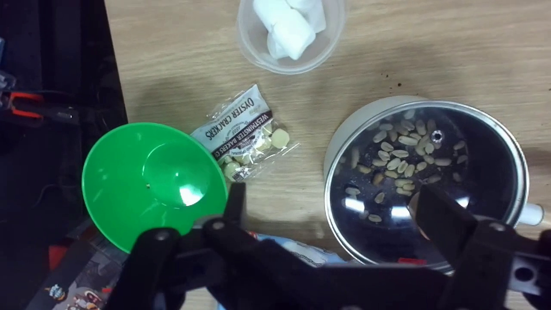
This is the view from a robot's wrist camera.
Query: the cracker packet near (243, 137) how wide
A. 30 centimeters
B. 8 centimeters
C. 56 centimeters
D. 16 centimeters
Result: B
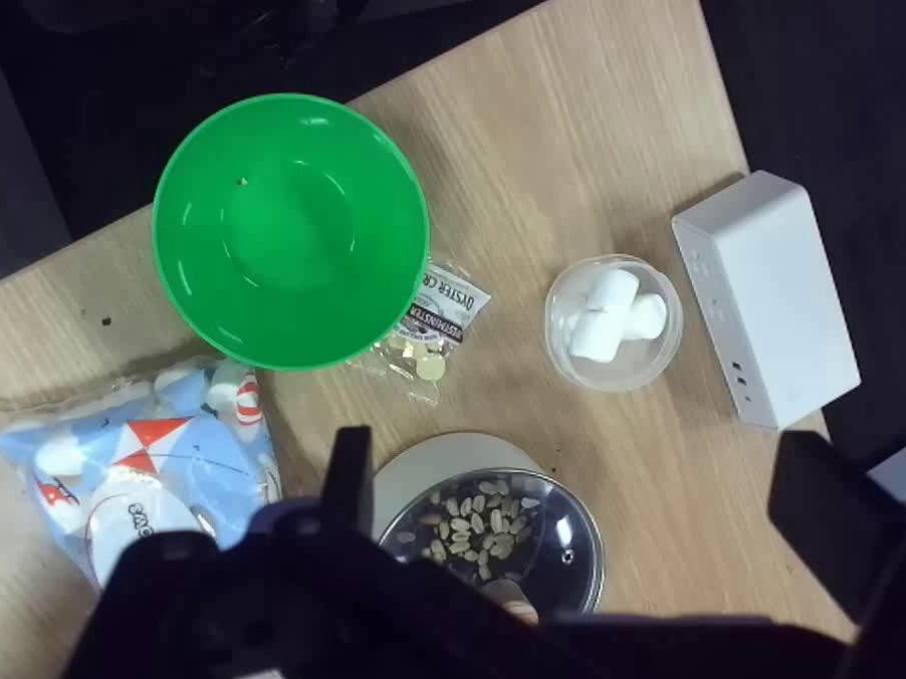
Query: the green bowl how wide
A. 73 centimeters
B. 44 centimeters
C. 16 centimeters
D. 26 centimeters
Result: C
